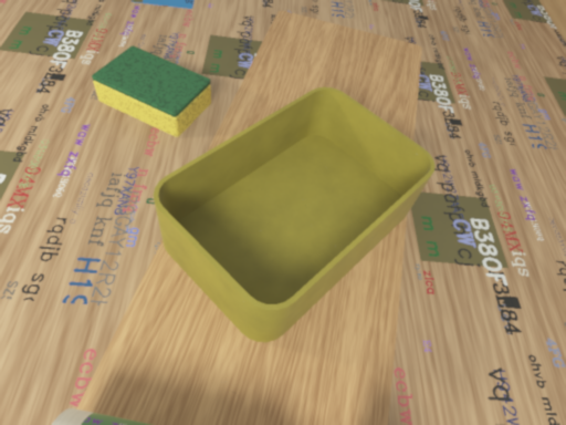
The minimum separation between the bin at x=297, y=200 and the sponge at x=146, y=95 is 8.4 centimetres.
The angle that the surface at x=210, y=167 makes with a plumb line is 0°.
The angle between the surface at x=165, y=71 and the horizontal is 0°.
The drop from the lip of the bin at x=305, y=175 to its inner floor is 6.3 centimetres.
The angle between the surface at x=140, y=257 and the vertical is 90°.
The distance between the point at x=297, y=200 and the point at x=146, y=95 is 19.1 centimetres.
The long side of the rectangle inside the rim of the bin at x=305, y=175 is 21.5 centimetres.
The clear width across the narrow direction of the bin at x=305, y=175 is 13.7 centimetres.
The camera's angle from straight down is 36°.
